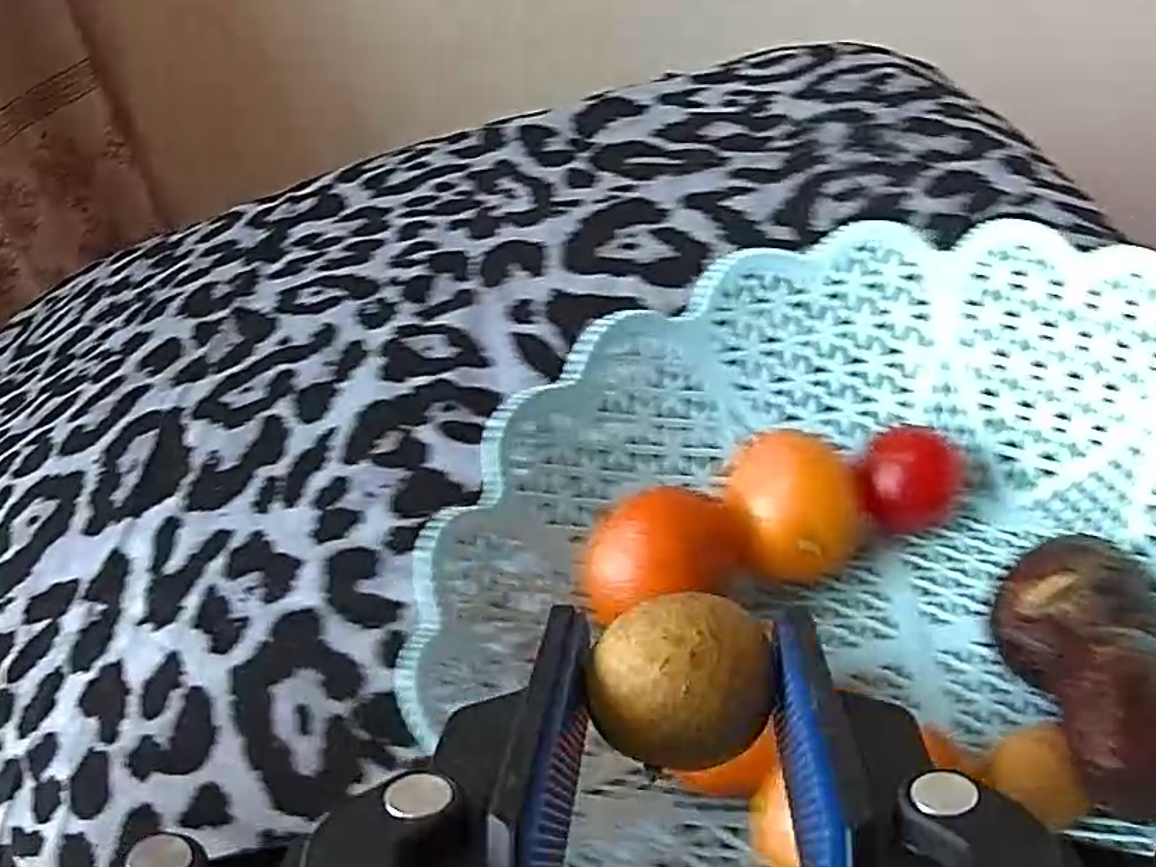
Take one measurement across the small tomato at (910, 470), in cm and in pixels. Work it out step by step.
Actual span ≈ 2.7 cm
Edges: (900, 429), (924, 528)
Apparent span = √((924 − 900)² + (528 − 429)²) = 102 px
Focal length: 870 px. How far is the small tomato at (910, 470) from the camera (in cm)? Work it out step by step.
Depth = focal length × actual span ÷ apparent span = 870 × 2.7 ÷ 102 = 23.0 cm
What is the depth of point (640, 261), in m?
0.365
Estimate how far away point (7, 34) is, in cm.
85.5
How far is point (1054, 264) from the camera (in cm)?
22.4
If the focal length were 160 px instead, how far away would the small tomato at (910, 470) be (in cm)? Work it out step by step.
Depth = focal length × actual span ÷ apparent span = 160 × 2.7 ÷ 102 = 4.2 cm
